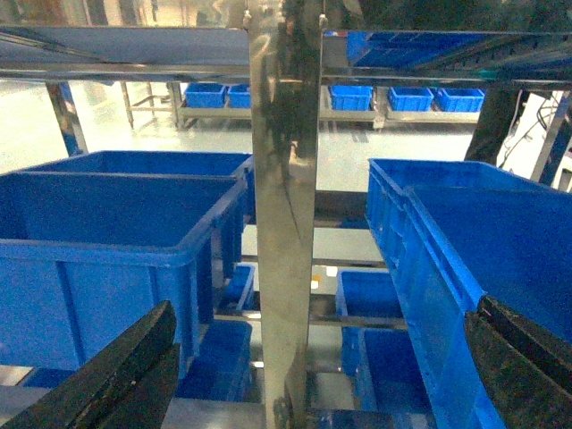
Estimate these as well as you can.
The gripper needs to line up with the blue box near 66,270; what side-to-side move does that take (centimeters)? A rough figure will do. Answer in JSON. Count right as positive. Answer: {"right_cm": -24}
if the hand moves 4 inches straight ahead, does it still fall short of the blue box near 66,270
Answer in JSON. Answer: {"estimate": true}
